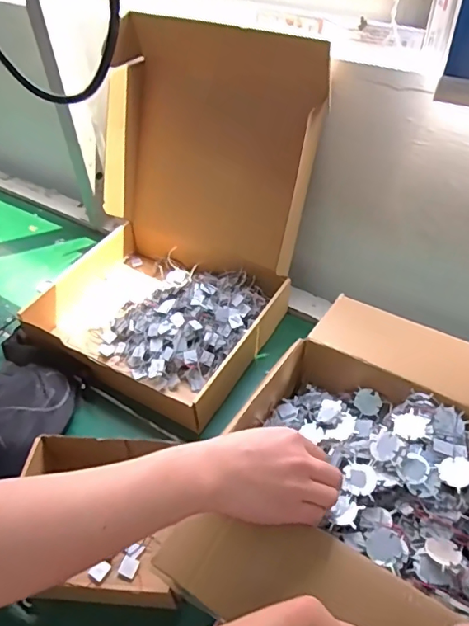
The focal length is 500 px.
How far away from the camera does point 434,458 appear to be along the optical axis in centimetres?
53.5

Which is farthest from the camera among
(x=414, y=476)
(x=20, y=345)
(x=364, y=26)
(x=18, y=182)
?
(x=18, y=182)

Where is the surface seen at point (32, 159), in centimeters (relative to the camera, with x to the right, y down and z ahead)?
(-62.6, -47.5, 155.6)

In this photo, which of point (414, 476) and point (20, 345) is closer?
point (414, 476)

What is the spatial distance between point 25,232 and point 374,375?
87.5cm

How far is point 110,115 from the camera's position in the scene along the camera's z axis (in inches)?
33.82

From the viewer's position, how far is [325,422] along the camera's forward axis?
0.615m

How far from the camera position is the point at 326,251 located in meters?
0.851

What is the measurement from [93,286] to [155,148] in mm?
287

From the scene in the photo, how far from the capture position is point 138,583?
59.2cm

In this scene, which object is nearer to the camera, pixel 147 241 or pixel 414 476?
pixel 414 476

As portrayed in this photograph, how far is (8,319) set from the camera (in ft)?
2.960

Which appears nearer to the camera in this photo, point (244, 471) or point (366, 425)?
point (244, 471)

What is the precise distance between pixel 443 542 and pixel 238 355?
14.47 inches

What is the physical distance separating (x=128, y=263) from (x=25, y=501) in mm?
711

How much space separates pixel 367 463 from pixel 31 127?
1.448 metres

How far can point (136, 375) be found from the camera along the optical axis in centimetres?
81.7

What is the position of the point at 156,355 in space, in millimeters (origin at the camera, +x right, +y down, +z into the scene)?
(-127, 69, 814)

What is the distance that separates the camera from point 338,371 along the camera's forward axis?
0.669 meters

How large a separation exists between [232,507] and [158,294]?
52.8cm

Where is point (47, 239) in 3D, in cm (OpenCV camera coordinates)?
(-41.8, -16.4, 112.3)

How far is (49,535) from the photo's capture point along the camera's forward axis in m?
0.345

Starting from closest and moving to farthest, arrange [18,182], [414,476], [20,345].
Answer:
[414,476]
[20,345]
[18,182]
